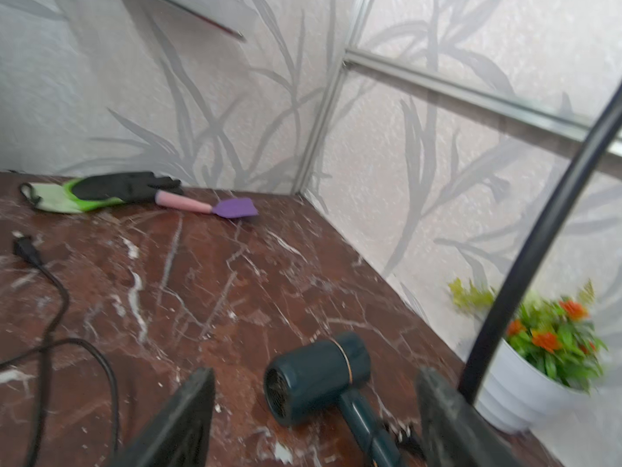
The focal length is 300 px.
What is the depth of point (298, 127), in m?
0.858
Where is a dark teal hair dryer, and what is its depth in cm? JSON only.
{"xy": [314, 378], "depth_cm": 31.7}
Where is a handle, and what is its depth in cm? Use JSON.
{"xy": [171, 200], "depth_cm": 56.7}
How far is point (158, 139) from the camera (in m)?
0.682
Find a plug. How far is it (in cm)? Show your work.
Position in the image: (25, 249)
Endpoints: (15, 231), (33, 265)
Apparent span = sqrt((33 - 15)^2 + (265 - 231)^2) = 38 px
Real span ≈ 4.6 cm
Depth = focal length * real span / apparent span = 300 * 4.6 / 38 = 36.3 cm
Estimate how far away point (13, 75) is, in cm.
51.3
